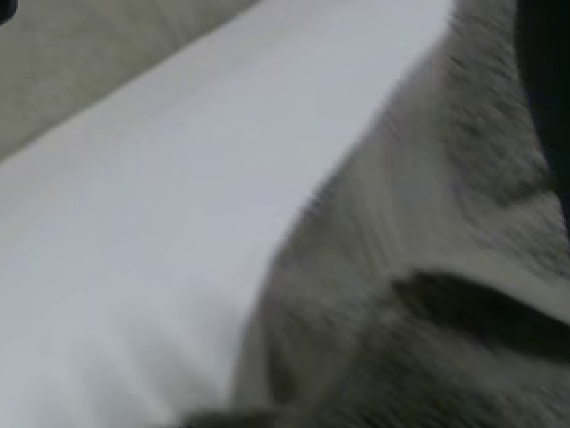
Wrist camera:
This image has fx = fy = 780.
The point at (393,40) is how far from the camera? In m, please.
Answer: It's roughly 0.493 m from the lens.
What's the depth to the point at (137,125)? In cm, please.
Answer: I'd say 57.8 cm.
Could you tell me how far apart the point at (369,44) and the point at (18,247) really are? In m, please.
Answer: It's about 0.258 m.
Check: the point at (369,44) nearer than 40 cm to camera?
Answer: no
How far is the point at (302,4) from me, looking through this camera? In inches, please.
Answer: About 26.1 in.
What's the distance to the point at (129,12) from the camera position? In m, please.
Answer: Somewhere near 0.706 m.
